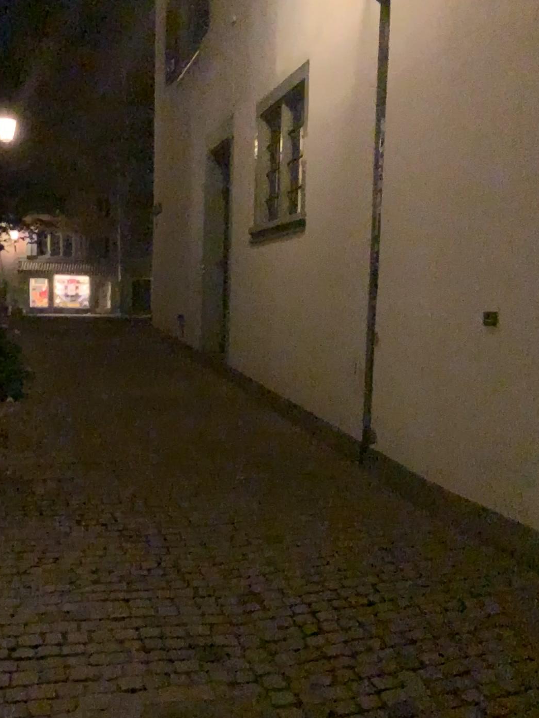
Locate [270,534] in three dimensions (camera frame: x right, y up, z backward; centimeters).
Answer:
(0, -99, -464)

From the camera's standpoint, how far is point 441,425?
16.1 feet

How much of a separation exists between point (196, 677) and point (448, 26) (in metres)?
3.73

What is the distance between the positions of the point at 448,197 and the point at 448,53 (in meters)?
0.80

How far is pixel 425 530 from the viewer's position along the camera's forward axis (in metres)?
4.62

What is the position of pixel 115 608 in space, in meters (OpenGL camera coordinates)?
(-0.68, -1.10, -3.61)

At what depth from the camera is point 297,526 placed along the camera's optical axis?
15.6 ft

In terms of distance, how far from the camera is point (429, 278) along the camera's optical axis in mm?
4948

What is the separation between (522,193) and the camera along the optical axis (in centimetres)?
429

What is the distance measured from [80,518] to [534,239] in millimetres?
2911

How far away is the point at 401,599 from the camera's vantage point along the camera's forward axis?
12.4ft

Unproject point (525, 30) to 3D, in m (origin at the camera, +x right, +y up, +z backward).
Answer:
(1.29, 1.66, -4.26)

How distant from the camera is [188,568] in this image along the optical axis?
4129 millimetres

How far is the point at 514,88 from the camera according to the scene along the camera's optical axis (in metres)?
4.34

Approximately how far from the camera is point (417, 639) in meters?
3.41
